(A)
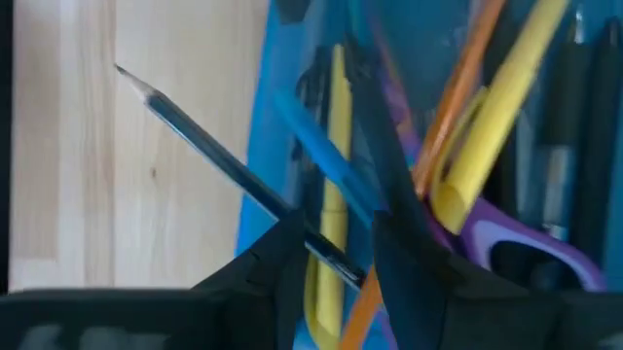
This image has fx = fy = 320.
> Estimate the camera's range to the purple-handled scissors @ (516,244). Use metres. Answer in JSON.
{"estimate_m": 0.110}
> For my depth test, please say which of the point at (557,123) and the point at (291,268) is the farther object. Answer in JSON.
{"estimate": "point at (557,123)"}
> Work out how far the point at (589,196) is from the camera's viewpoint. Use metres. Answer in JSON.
{"estimate_m": 0.113}
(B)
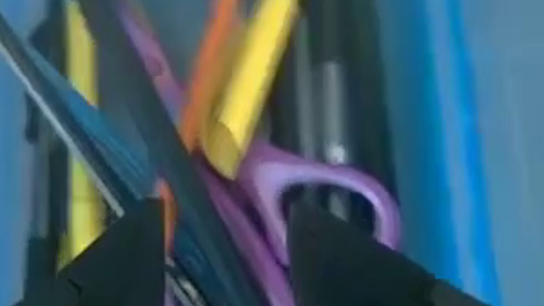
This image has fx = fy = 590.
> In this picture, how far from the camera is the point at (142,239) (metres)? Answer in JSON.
{"estimate_m": 0.086}
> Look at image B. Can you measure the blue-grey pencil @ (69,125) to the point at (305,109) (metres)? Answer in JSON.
{"estimate_m": 0.068}
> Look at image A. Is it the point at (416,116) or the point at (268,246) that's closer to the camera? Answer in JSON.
{"estimate": "point at (268,246)"}
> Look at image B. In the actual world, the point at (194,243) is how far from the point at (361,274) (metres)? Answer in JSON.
{"estimate_m": 0.078}
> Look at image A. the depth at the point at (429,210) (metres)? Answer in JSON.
{"estimate_m": 0.103}
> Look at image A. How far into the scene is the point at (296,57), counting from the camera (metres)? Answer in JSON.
{"estimate_m": 0.143}
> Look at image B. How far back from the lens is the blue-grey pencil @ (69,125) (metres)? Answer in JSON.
{"estimate_m": 0.160}
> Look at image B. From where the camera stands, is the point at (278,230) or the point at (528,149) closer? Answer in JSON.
{"estimate": "point at (278,230)"}
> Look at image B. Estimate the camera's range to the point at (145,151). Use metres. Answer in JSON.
{"estimate_m": 0.159}
